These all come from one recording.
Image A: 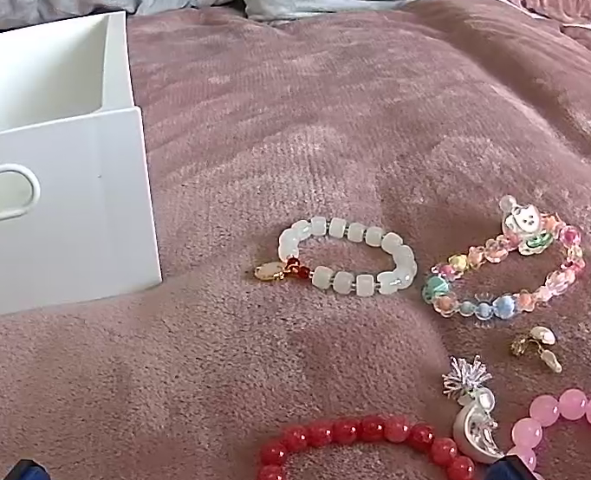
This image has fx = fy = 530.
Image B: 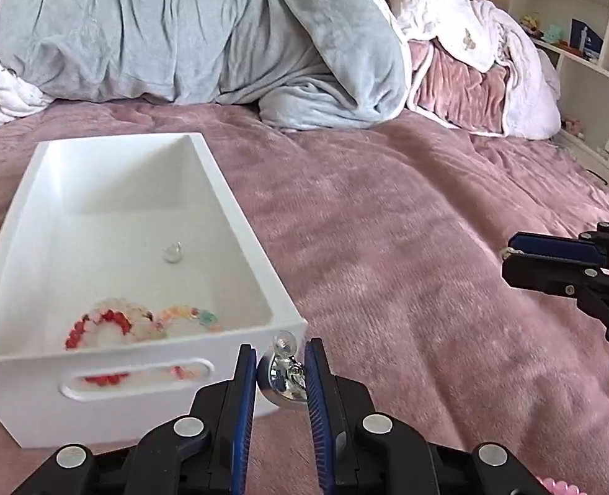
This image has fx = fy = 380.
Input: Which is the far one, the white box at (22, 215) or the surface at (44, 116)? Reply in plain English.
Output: The surface at (44, 116) is the farther one.
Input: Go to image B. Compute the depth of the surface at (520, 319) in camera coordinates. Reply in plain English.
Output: Approximately 33.5cm.
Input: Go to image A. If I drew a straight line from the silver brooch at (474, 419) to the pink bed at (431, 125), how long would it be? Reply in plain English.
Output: ~23.7cm
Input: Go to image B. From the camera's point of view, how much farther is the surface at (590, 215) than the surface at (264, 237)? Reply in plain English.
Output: Looks like 30.4cm.
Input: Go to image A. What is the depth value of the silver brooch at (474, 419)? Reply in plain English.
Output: 18.3cm or so.
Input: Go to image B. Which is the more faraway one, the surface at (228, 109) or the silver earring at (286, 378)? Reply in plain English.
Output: Looks like the surface at (228, 109).
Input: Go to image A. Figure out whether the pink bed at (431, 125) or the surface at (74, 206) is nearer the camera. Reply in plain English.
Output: The surface at (74, 206) sits closer.
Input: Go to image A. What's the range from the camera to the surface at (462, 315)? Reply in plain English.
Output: Around 23.2cm.
